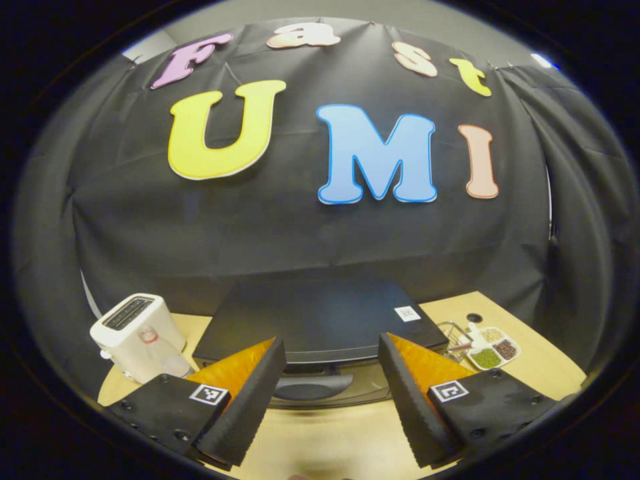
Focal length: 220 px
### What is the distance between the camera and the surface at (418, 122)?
48.9 centimetres

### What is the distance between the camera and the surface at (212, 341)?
23.3 centimetres

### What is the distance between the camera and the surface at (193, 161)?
45.3 centimetres

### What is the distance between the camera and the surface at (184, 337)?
43.0 centimetres

